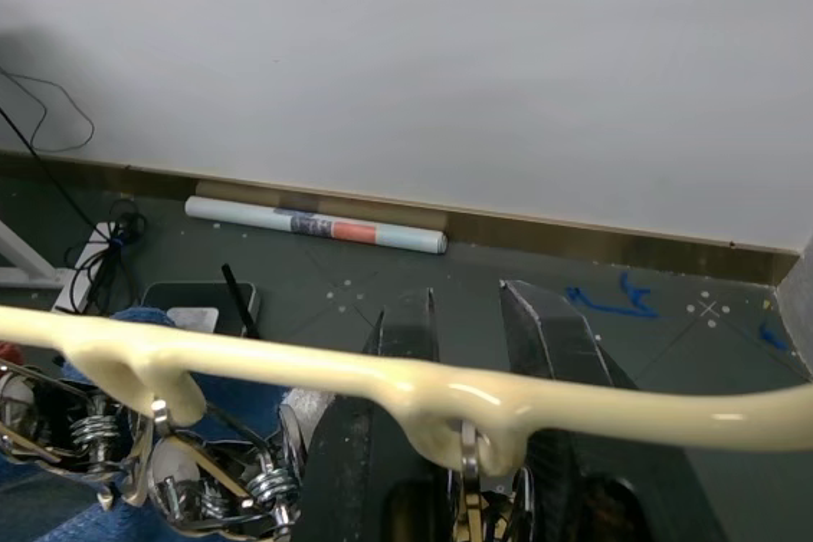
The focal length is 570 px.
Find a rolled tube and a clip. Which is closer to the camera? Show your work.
Rolled tube: pixel (315, 224), depth ≈ 119.7 cm
Clip: pixel (471, 506), depth ≈ 6.9 cm
Comparison: 6.9 < 119.7
Closer to the camera: clip
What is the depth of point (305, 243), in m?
1.202
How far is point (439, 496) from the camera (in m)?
0.062
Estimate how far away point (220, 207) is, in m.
1.233
